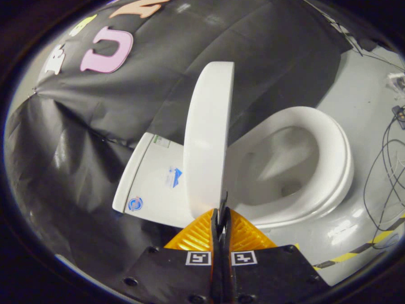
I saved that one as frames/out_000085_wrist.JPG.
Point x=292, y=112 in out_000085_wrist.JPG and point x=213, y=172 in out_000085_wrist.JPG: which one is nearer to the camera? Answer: Point x=213, y=172 in out_000085_wrist.JPG
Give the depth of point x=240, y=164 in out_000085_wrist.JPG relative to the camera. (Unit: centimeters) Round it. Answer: About 43 centimetres
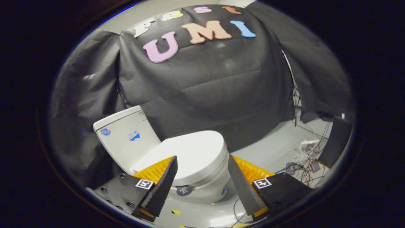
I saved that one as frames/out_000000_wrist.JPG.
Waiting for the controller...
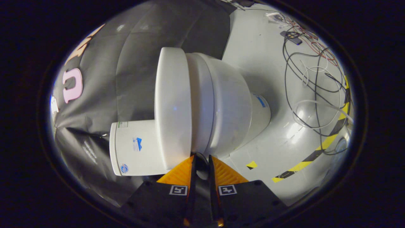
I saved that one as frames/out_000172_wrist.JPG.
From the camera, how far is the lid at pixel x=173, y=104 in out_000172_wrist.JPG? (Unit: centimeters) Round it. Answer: About 10 centimetres
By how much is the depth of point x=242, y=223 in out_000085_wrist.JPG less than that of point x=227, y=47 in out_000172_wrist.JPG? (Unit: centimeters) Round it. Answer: 49 centimetres
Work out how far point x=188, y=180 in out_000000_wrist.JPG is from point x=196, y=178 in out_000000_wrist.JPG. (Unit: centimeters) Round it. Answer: About 2 centimetres
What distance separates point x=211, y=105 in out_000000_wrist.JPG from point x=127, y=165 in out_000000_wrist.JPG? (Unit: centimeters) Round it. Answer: About 70 centimetres
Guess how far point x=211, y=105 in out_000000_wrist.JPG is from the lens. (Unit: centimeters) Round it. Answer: About 75 centimetres
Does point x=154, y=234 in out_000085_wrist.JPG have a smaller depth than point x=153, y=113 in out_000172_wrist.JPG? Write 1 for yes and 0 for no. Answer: 1
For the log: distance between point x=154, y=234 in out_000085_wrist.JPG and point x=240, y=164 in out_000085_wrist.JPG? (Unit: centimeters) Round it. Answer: About 46 centimetres
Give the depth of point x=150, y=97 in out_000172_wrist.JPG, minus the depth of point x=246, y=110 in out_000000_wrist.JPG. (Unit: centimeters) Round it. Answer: -16 centimetres
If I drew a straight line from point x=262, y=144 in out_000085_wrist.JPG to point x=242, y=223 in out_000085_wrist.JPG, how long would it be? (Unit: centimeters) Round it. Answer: About 32 centimetres
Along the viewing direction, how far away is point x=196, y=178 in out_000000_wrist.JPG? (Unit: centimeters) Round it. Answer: About 22 centimetres
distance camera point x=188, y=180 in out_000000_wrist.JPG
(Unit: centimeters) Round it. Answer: About 21 centimetres
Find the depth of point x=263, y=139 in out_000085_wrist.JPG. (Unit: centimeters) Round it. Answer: About 36 centimetres
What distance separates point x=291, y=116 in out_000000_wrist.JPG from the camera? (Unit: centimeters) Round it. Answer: About 93 centimetres
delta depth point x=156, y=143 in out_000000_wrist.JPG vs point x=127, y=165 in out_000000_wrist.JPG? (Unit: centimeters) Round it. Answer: About 23 centimetres
